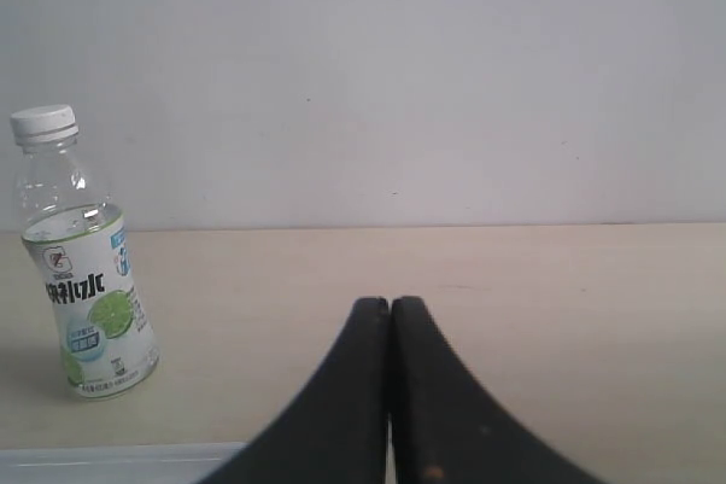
1. Fingertips: closer than 60 centimeters to the bottle at (91, 284)?
yes
